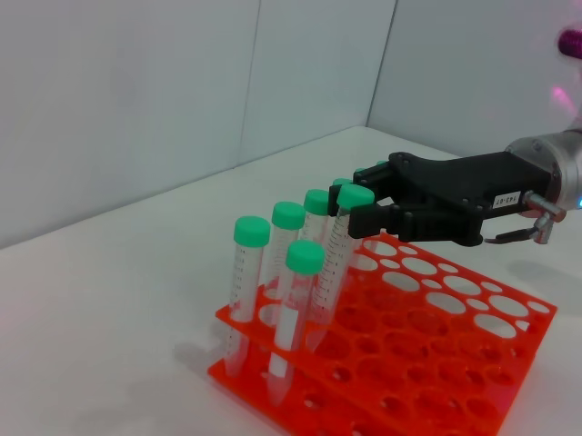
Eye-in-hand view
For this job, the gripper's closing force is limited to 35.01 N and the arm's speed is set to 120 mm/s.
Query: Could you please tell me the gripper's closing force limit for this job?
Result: The gripper's closing force is limited to 35.01 N.
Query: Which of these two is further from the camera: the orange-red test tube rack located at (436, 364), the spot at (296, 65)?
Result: the spot at (296, 65)
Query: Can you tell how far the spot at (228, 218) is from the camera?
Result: 57.1 cm
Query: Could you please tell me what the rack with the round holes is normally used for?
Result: It is normally used to hold tubes upright.
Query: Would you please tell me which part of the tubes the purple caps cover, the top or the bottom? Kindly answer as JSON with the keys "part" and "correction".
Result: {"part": "top", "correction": "The caps are green, not purple."}
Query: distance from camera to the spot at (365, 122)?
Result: 102.0 cm
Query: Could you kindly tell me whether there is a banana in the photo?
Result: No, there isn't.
